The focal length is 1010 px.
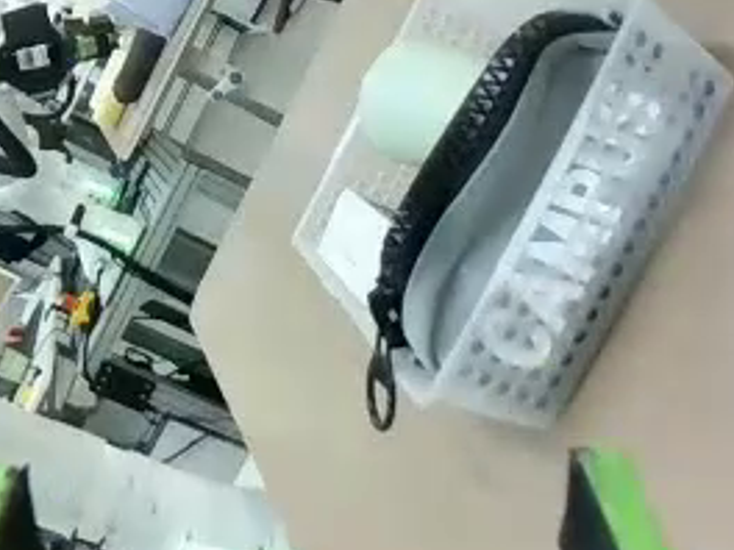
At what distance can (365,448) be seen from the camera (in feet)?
2.10

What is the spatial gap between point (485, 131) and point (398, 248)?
0.225 feet

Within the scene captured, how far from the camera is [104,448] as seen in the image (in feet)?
3.17

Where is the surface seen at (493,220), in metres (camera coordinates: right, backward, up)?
(0.061, -0.475, 0.025)

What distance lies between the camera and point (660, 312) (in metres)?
0.44

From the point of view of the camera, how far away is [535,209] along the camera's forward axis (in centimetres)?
43.2

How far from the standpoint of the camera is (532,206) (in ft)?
1.42

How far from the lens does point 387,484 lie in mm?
601

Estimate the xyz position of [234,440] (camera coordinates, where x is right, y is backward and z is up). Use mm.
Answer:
(-321, -2446, -414)

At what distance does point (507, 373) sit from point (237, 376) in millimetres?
495

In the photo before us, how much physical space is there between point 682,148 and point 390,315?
0.527ft

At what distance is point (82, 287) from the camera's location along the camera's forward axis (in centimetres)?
244.3

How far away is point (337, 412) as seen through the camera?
27.59 inches

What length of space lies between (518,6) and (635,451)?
0.907ft

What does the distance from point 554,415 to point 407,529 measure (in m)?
0.13

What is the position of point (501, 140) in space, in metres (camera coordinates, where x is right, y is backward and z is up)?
(0.065, -0.471, 0.063)

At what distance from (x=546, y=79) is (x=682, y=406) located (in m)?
0.17

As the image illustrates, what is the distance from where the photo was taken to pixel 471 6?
634 millimetres
